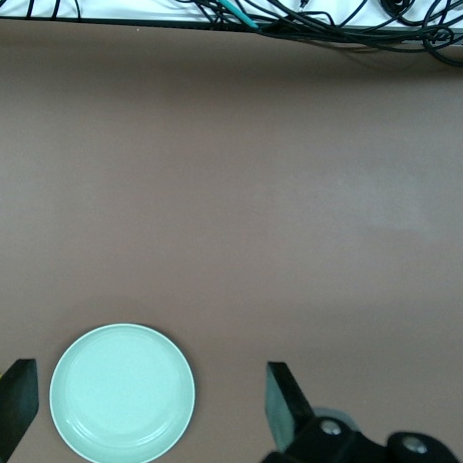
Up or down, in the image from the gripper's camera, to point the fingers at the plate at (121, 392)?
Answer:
Down
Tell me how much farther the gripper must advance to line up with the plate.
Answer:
363 mm
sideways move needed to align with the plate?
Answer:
70 mm to the left
